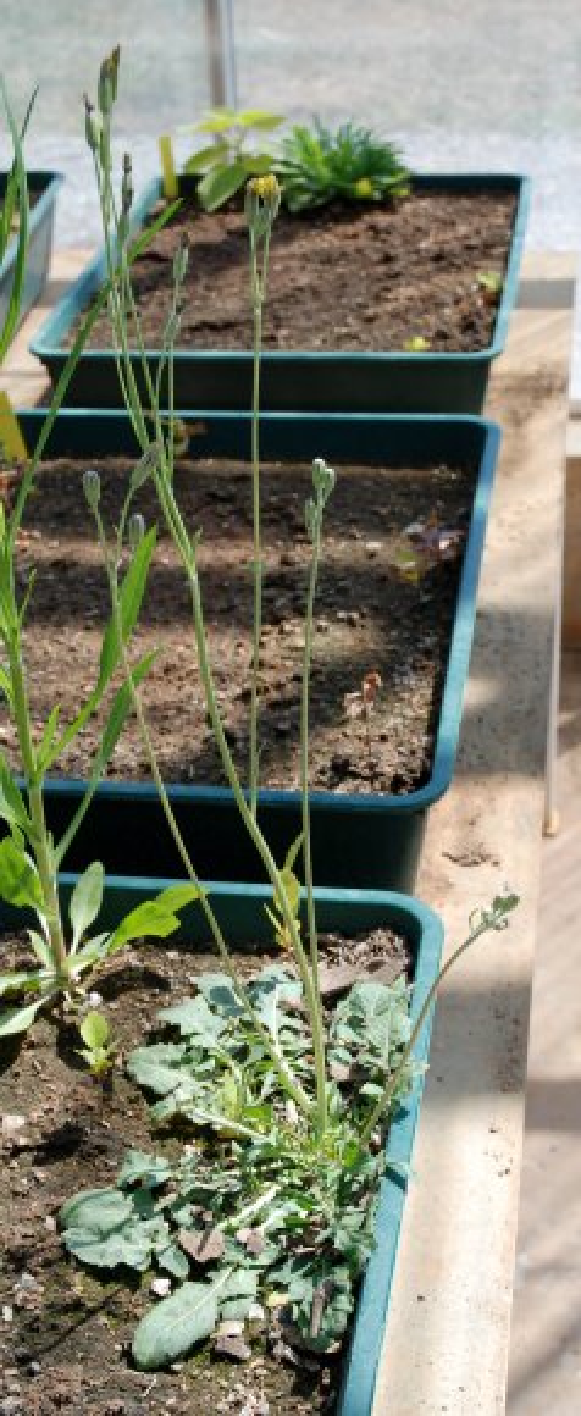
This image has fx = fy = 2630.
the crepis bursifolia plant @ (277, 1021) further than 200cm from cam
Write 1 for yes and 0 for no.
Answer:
0
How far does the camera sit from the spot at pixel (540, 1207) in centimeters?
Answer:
About 147cm.
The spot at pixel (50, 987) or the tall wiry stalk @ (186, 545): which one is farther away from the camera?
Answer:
The spot at pixel (50, 987).
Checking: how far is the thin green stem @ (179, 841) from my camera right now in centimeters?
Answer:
About 97cm.
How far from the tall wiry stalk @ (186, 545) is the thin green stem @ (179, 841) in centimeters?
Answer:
About 11cm.
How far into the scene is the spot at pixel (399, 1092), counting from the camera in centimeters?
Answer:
About 102cm.
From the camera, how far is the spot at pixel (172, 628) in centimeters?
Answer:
About 134cm.
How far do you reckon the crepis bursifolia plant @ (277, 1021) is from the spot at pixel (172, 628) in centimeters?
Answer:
About 33cm.
